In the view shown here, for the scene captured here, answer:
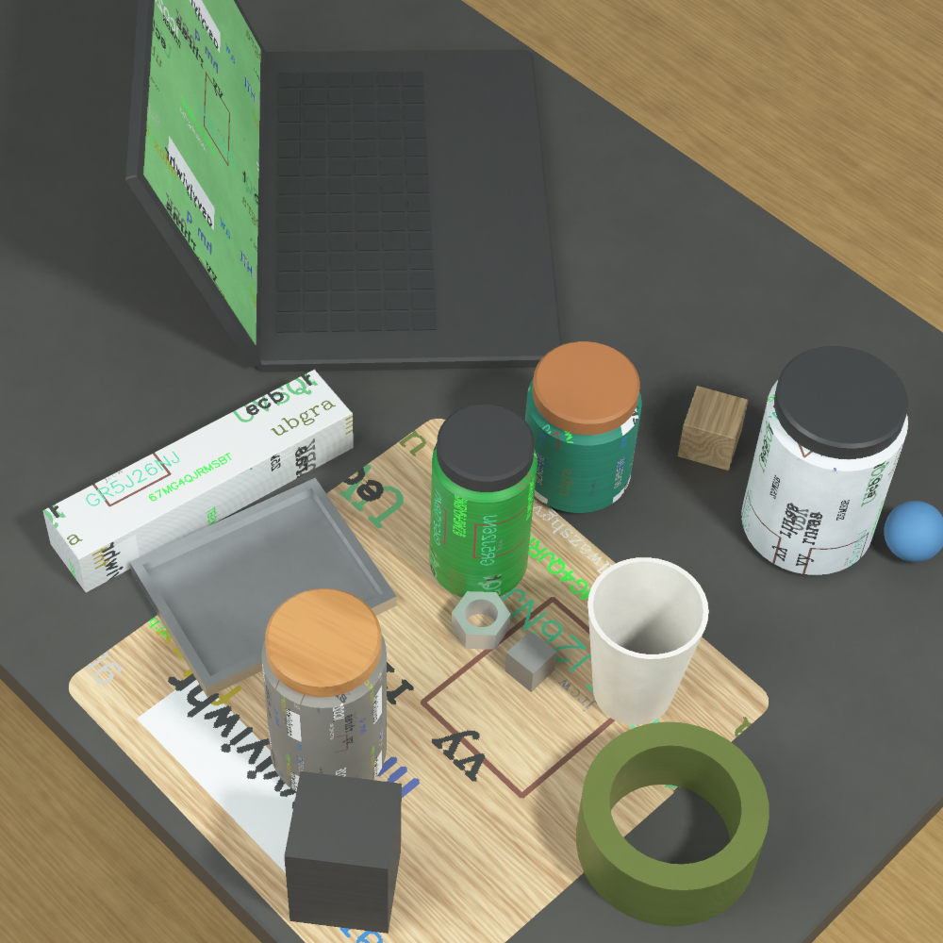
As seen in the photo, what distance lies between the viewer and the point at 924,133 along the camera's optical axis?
280.9cm

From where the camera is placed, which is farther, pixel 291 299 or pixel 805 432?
pixel 291 299

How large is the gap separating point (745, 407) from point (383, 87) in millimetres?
413

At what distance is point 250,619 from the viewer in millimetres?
1298

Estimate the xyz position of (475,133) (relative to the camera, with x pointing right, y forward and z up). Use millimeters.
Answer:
(3, 1554, 256)

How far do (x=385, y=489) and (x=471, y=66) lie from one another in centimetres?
40.6

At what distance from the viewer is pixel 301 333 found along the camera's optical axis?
143.0cm

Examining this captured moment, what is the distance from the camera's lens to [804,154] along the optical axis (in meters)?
2.777

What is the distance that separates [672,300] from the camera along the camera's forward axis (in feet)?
4.841

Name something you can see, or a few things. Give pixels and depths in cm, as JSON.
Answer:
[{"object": "ball", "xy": [914, 531], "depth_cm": 131.6}, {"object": "jar", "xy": [325, 686], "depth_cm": 112.2}]

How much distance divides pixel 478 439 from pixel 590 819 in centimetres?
23.3

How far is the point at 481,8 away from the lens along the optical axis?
293.2cm

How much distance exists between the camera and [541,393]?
4.239 feet

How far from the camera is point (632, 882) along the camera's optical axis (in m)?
1.155

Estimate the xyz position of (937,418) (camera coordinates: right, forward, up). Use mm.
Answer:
(322, 1418, 37)

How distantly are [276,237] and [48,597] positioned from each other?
331mm

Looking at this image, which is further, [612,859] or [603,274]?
[603,274]
